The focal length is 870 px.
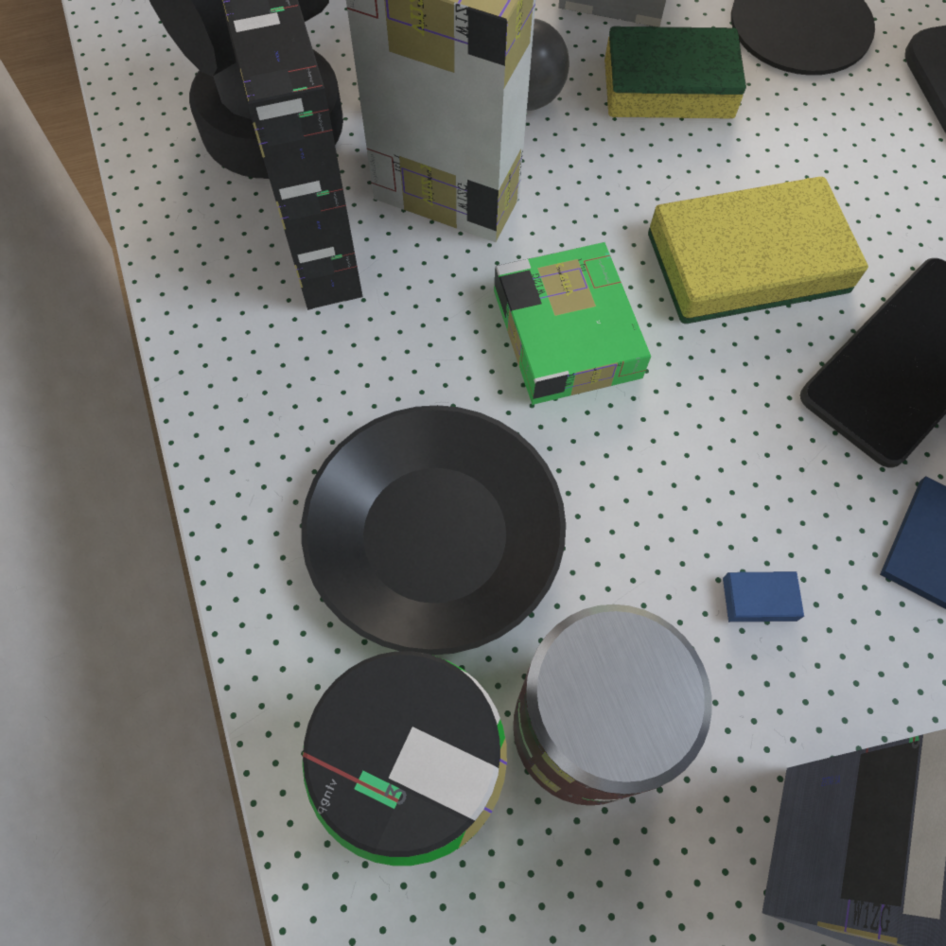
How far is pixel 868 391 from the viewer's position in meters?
0.514

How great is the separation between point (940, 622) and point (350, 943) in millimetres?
343

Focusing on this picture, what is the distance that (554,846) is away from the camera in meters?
0.423

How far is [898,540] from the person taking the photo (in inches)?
18.84

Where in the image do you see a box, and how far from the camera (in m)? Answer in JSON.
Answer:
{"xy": [296, 144], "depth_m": 0.420}

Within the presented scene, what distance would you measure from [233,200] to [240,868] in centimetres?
71.6

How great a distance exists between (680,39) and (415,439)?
0.346m

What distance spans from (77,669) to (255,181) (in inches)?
15.01

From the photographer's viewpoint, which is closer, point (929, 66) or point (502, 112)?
point (502, 112)

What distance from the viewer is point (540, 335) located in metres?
0.505

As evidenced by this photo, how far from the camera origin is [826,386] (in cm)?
51.5

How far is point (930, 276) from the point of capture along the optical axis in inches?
21.52

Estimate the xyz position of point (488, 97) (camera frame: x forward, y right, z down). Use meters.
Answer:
(0.458, 0.008, -0.197)

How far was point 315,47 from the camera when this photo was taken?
2.070 ft

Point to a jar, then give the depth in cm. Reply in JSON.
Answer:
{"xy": [404, 758], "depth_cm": 32.7}

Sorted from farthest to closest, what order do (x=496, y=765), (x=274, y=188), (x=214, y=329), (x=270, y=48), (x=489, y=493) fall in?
(x=214, y=329), (x=489, y=493), (x=274, y=188), (x=270, y=48), (x=496, y=765)

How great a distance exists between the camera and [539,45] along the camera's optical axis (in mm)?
560

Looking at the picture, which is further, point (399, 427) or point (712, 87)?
point (712, 87)

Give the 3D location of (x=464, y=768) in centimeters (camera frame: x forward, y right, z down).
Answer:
(32.6, -0.3, 11.1)
